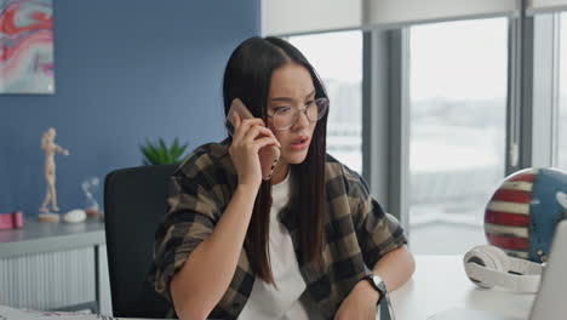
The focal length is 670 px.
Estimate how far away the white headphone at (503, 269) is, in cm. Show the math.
Opposite edges: (463, 259), (539, 284)
True span across the line of sight ≈ 18.1 cm
Span in pixels = √((539 - 463)² + (284 - 259)²) = 80 px
Distance = focal length · true span / span in pixels = 670 · 18.1 / 80 = 151.6 cm
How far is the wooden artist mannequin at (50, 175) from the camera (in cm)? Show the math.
Opposite edges: (54, 128), (52, 212)
True span across the line of sight ≈ 37.4 cm
Span in pixels = √((54 - 52)² + (212 - 128)²) = 84 px
Distance = focal length · true span / span in pixels = 670 · 37.4 / 84 = 298.3 cm
